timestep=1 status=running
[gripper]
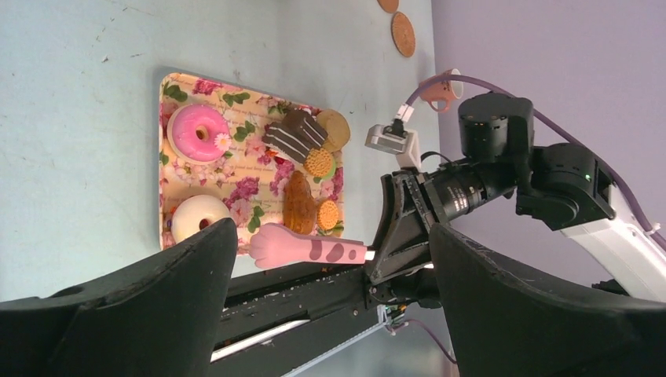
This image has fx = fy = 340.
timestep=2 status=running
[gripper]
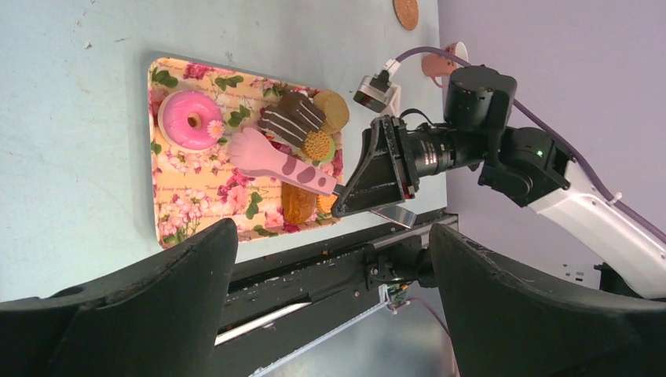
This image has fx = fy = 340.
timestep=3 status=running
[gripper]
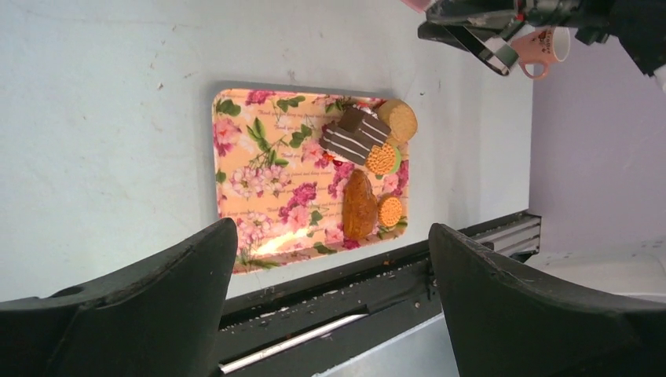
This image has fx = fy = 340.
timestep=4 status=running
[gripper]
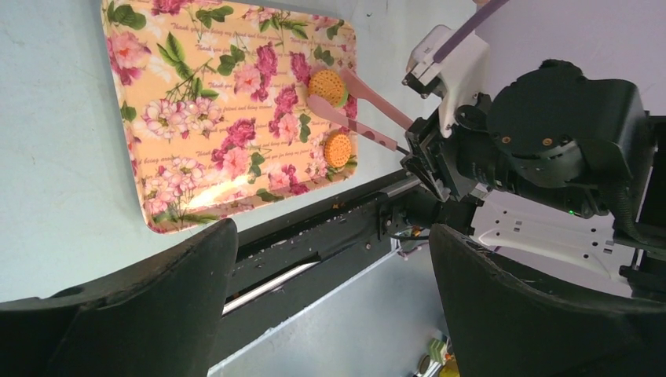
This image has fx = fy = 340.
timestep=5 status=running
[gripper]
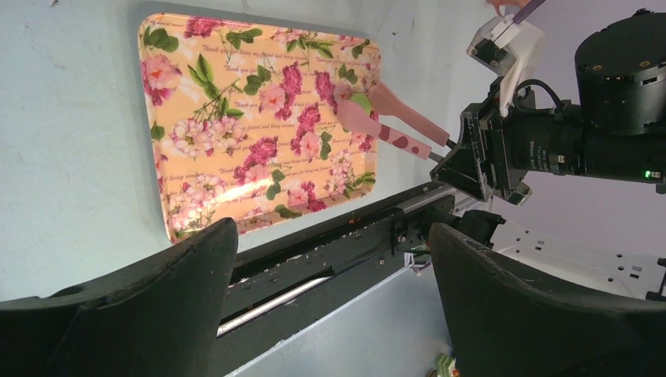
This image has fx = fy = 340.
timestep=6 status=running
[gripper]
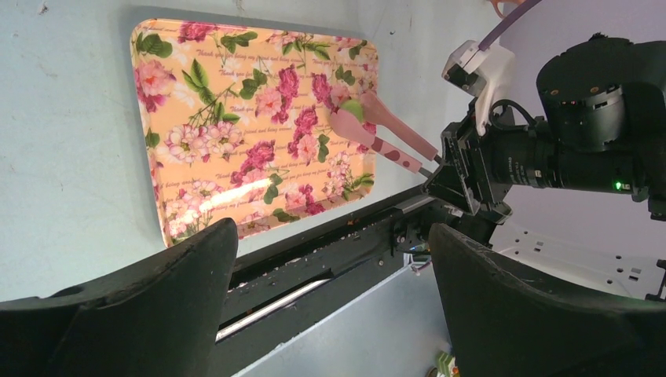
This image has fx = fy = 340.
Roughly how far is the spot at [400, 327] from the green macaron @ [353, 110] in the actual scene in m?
0.468

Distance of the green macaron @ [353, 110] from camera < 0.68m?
Yes

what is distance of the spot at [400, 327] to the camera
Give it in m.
0.684

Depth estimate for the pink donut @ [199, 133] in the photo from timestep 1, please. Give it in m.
0.390

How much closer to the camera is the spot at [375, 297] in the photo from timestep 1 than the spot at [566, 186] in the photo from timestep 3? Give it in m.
0.133

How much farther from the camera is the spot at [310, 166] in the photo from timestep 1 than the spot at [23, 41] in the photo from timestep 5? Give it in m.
0.282

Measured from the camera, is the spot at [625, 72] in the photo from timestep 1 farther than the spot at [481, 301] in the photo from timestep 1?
Yes

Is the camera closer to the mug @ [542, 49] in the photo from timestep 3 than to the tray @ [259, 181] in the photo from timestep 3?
No

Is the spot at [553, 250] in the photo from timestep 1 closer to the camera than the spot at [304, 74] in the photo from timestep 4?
No

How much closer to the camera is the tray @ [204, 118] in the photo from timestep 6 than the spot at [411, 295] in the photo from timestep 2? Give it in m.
0.411

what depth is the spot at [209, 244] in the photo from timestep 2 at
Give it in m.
0.116

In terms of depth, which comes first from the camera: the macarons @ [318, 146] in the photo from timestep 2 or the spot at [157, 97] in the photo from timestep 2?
spot at [157, 97] in the photo from timestep 2

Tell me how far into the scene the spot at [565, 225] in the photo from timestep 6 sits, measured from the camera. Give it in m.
0.748

